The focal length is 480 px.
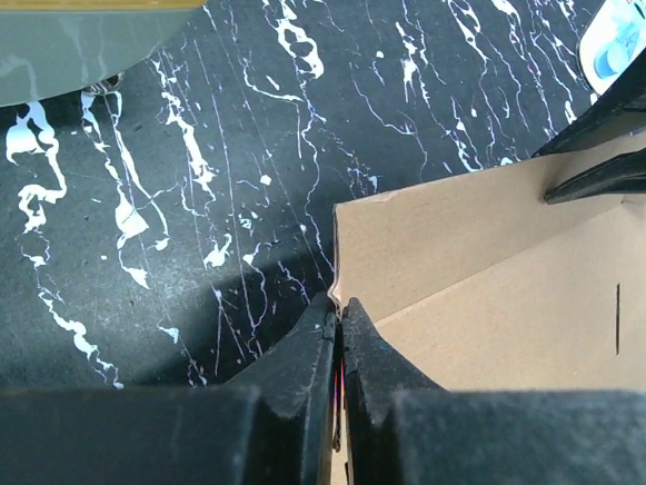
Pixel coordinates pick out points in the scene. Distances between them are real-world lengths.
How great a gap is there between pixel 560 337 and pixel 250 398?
320 mm

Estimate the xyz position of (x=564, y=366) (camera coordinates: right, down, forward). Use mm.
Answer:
(164, 84, 315)

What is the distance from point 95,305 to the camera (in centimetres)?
23.9

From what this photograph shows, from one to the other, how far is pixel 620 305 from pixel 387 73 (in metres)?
0.24

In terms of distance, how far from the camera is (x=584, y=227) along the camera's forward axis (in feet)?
1.02

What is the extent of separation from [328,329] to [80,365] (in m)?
0.17

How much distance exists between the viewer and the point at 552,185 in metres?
0.25

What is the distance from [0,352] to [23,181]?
8.0cm

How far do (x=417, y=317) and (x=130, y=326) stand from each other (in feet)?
0.47

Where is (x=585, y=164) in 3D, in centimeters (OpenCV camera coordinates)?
(13.6, -4.1, 24.1)

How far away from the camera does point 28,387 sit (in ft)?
0.72

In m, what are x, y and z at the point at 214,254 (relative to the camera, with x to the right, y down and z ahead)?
(-0.060, 0.006, 0.268)

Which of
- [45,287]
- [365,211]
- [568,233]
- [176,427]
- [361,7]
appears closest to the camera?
[176,427]

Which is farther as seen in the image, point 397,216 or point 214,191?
point 214,191

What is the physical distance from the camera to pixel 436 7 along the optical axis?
1.255 feet

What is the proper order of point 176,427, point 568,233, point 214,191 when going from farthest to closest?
1. point 568,233
2. point 214,191
3. point 176,427

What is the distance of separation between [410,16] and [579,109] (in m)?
0.19

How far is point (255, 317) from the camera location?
0.27 meters

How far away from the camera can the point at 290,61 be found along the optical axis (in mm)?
314

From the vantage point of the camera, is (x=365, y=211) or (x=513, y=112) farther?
(x=513, y=112)

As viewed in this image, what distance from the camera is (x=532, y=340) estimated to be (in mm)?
294

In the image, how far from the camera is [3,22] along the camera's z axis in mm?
163
